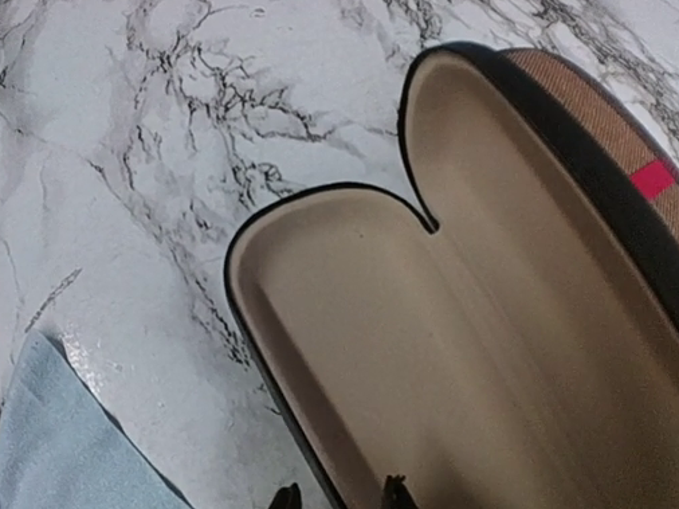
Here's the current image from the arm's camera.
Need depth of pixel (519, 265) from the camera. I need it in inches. approximately 3.9 in
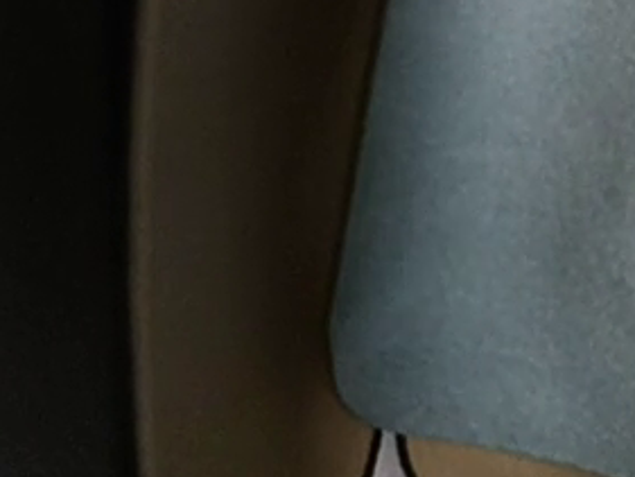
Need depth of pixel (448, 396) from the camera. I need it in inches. approximately 3.5 in
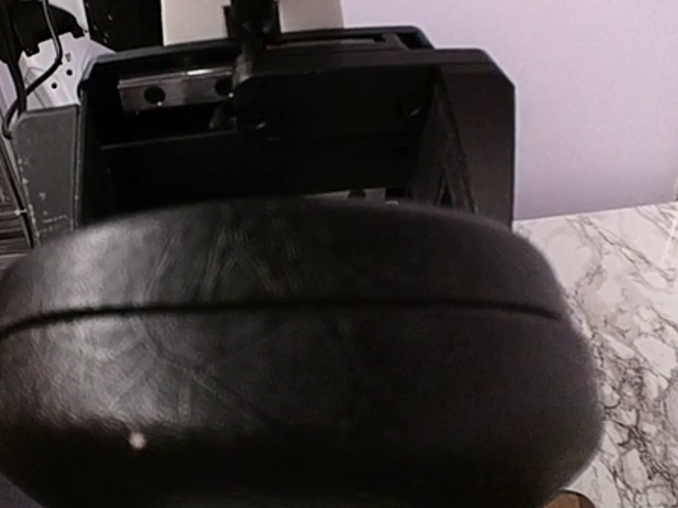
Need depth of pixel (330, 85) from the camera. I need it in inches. approximately 4.8 in
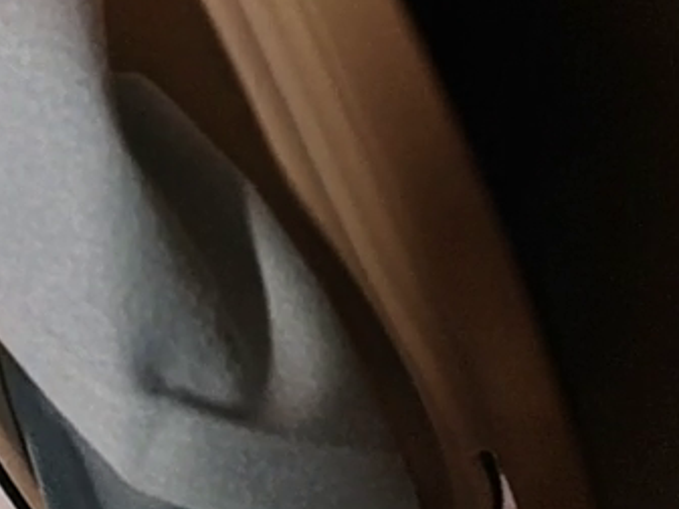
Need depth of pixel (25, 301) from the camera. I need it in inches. approximately 2.8 in
